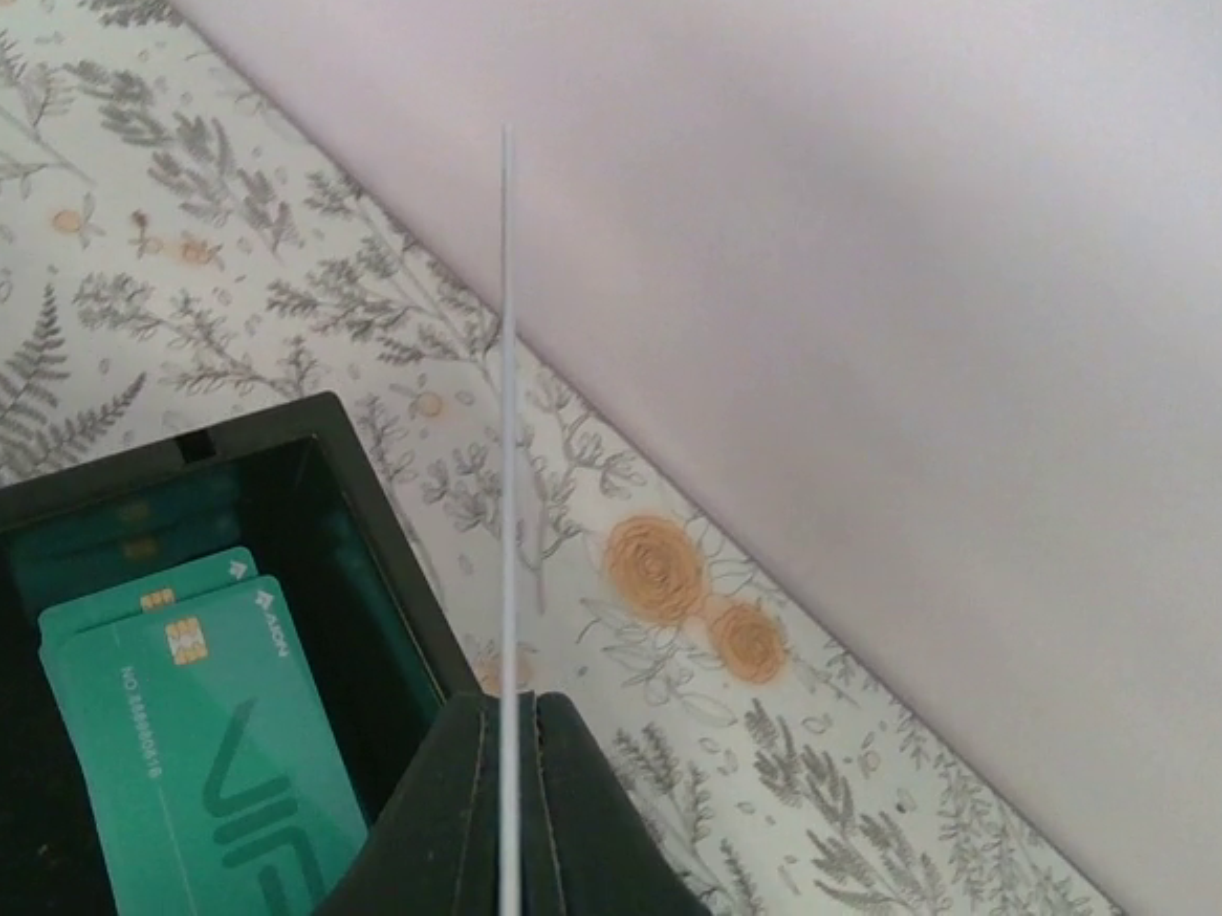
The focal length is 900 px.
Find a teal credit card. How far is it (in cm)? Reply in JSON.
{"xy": [219, 780], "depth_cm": 21.6}
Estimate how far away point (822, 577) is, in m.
0.314
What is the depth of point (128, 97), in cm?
33.0
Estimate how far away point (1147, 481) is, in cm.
21.7
